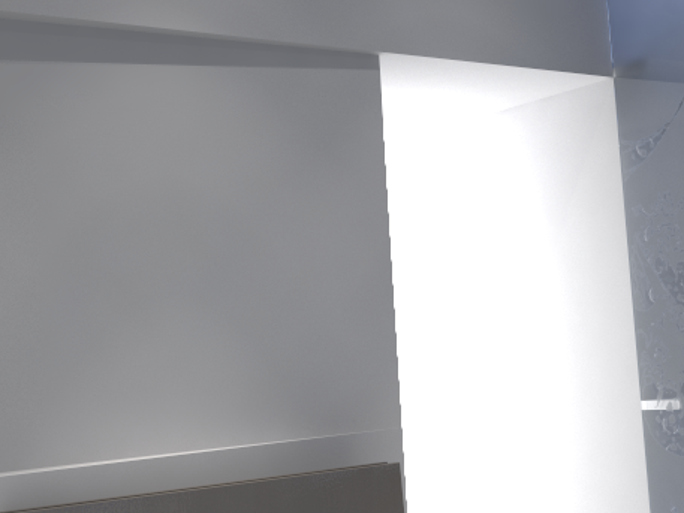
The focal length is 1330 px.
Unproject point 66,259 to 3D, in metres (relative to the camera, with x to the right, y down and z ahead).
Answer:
(-0.68, 0.00, 3.39)

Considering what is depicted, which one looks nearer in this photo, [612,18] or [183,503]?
[183,503]

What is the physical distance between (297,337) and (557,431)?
1412mm

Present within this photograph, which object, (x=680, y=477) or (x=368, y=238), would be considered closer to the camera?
(x=368, y=238)

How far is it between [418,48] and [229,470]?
138 cm

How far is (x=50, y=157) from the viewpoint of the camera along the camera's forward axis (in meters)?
3.39

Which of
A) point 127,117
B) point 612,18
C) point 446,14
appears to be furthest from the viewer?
point 612,18

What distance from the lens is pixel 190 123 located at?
3605mm

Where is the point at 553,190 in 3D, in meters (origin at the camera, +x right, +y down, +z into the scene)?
(0.76, -0.24, 4.73)

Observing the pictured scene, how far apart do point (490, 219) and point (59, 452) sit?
7.21 ft

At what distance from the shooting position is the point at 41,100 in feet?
11.1

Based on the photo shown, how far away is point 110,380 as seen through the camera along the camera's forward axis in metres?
3.42

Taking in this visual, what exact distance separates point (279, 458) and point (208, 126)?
0.91m

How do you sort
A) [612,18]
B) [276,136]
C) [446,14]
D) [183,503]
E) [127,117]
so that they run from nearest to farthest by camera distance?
[183,503] → [127,117] → [276,136] → [446,14] → [612,18]

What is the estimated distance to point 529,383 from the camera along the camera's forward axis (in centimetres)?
486

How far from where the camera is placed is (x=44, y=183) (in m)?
3.38

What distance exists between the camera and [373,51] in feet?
12.8

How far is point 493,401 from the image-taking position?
5043 mm

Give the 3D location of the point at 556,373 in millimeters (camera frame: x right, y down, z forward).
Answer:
(766, 419, 4732)

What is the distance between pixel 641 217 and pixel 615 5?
73 cm

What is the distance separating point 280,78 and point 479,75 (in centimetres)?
84

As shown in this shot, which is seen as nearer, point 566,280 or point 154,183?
point 154,183

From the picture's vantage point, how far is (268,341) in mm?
3664
